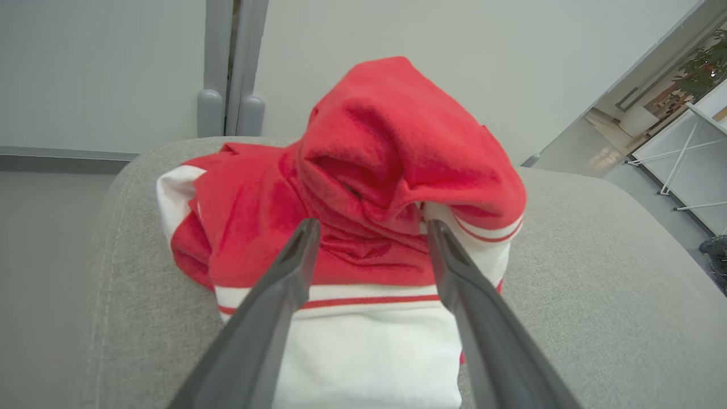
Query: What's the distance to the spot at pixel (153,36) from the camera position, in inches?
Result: 15.5 in
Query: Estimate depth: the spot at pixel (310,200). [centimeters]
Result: 13.2 cm
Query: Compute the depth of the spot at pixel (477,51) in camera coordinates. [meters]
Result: 0.581 m
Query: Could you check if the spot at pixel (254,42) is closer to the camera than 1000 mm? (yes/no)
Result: yes
